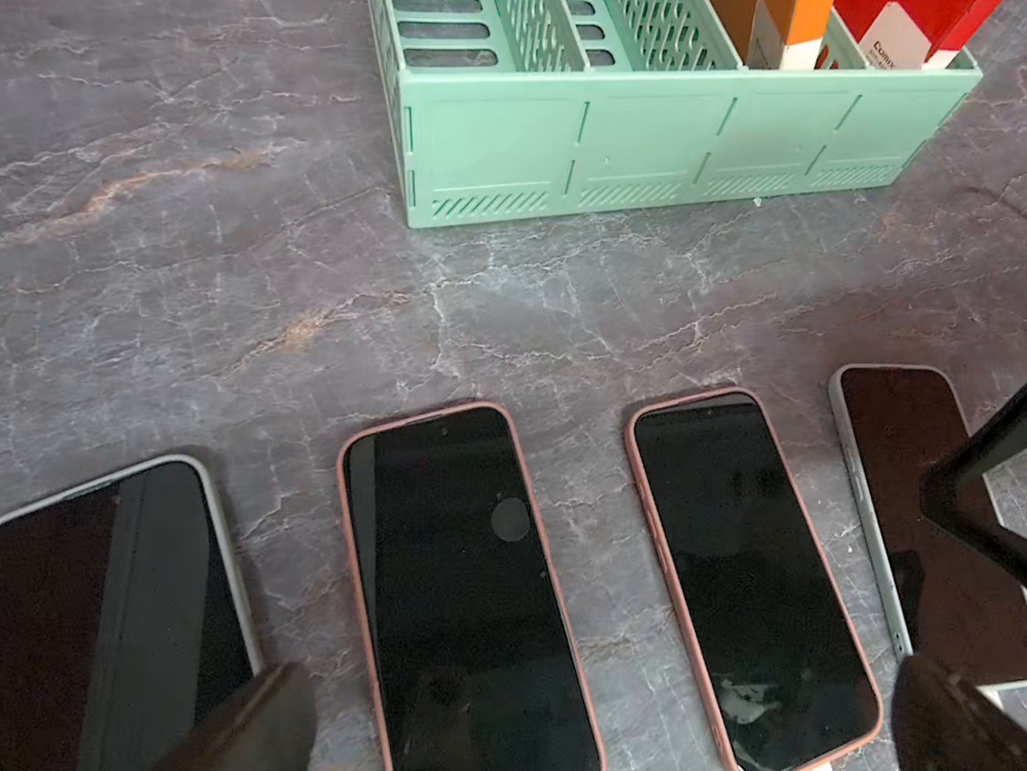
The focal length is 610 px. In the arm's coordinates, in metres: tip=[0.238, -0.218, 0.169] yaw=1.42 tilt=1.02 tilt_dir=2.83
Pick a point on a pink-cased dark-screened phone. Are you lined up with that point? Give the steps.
Pink-cased dark-screened phone: at (443, 691)
Going straight down, the gripper lands at: (500, 706)
Offset right in the image ≈ -0.021 m
Offset up in the image ≈ 0.004 m
Image right, in the arm's axes = (cos(yaw), sin(yaw)) = (cos(1.42), sin(1.42)) = (0.150, 0.989)
Image up, in the arm's axes = (-sin(yaw), cos(yaw)) = (-0.989, 0.150)
Move = offset right × image right + offset up × image up = -0.021 × (0.150, 0.989) + 0.004 × (-0.989, 0.150) = (-0.007, -0.020) m
Target = tip + move = (0.238, -0.218) + (-0.007, -0.020) = (0.231, -0.238) m
Length of the move = √((-0.007)² + (-0.020)²) = 0.021 m
Lined up (within 0.02 m)? 0.021 ≥ 0.02, so no
